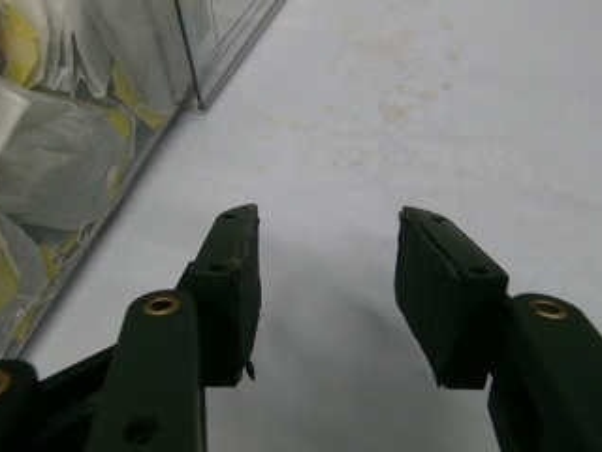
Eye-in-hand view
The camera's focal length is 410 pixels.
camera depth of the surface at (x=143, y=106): 13.8 cm
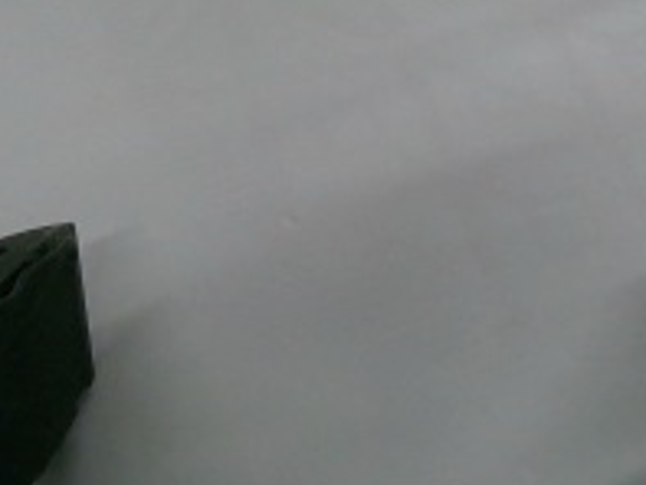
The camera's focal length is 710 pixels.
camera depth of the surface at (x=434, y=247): 11.2 cm
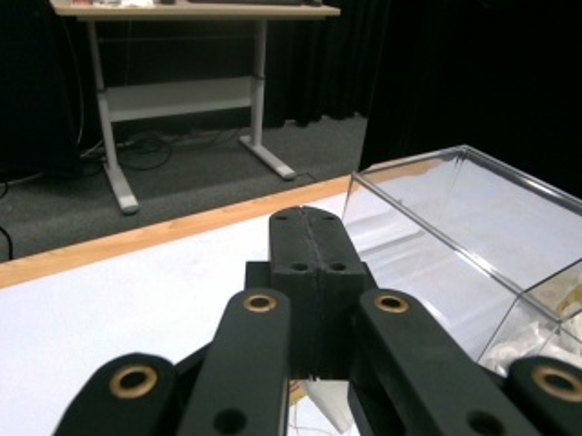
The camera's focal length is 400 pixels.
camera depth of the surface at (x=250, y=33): 199.4 cm
